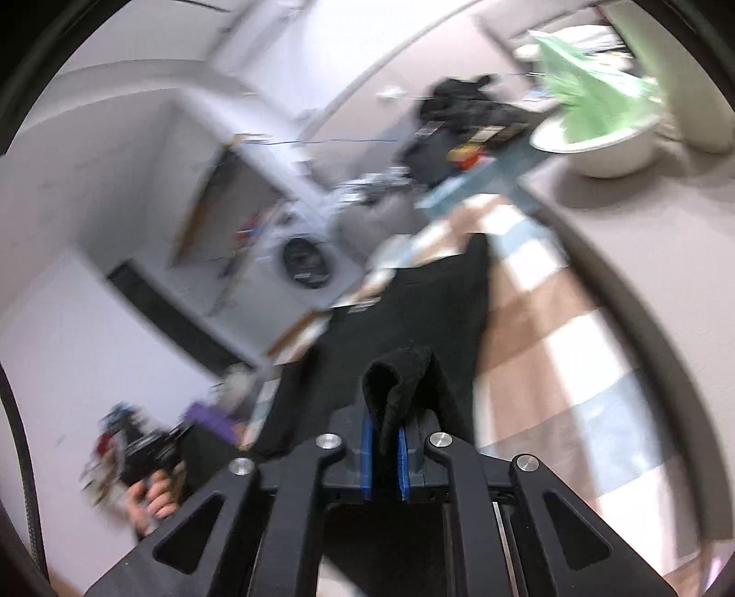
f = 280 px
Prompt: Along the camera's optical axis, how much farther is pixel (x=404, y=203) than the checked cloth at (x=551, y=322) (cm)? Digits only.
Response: 158

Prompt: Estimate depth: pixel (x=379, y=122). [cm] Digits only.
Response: 221

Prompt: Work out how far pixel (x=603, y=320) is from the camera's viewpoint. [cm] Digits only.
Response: 15

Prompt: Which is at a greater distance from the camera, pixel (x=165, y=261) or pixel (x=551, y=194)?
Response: pixel (x=165, y=261)

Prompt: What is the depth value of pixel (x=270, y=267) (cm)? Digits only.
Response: 253

